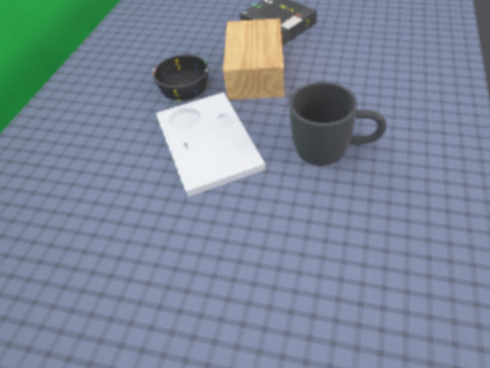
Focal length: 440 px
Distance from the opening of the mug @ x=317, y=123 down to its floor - 2.6 inches
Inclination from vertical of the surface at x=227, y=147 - 90 deg
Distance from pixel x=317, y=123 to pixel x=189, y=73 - 10.2 inches
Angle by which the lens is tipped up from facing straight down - 40 deg
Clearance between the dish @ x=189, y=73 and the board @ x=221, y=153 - 0.6 inches
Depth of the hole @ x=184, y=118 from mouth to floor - 0.3 inches
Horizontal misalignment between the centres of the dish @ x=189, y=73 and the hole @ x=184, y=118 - 3.2 inches
